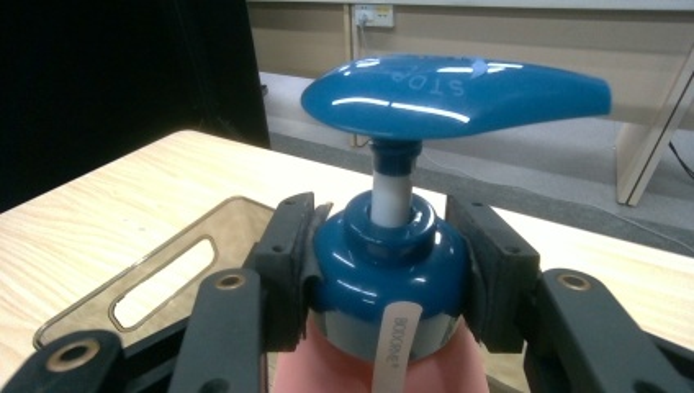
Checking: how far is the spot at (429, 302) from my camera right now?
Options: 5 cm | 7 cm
7 cm
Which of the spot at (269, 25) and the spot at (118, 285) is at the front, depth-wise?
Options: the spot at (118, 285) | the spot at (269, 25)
the spot at (118, 285)
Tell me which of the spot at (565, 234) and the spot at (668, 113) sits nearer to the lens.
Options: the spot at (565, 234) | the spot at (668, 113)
the spot at (565, 234)
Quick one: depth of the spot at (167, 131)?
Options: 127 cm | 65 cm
127 cm
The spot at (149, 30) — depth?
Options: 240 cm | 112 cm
112 cm
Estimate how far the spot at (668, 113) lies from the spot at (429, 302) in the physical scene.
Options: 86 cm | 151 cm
151 cm
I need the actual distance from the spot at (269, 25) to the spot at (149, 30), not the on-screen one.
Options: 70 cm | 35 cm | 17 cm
70 cm
